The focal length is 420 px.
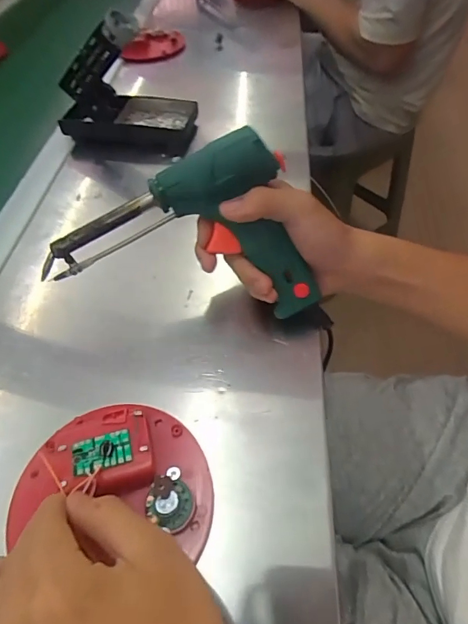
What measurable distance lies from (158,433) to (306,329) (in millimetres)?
149

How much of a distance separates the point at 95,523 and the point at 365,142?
91.8 cm

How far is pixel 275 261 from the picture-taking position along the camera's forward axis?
0.323 m

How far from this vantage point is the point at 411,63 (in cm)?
75.8

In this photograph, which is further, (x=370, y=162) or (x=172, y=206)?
(x=370, y=162)

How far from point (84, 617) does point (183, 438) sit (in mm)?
134

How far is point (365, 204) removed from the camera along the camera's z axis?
127.9 centimetres

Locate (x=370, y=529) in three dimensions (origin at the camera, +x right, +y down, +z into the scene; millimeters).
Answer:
(125, 199, 395)

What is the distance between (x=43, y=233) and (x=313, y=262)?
0.920 feet

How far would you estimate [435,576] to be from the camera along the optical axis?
32.8cm

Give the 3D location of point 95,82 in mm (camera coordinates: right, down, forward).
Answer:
(-171, -285, 504)

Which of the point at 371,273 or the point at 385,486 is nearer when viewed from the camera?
the point at 371,273

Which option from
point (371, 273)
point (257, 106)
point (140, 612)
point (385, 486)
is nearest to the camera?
point (140, 612)

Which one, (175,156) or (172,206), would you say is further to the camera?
(175,156)

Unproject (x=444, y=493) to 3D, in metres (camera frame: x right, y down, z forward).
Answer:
(0.187, 0.161, 0.382)

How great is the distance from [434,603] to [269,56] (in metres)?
1.094

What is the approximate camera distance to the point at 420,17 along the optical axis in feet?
2.177

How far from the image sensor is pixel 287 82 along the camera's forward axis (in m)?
1.147

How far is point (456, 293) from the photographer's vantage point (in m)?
0.360

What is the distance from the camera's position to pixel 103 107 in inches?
20.61

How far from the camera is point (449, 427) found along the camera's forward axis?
0.400 m

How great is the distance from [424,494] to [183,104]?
515mm

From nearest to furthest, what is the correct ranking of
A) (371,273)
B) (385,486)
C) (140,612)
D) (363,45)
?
(140,612), (371,273), (385,486), (363,45)
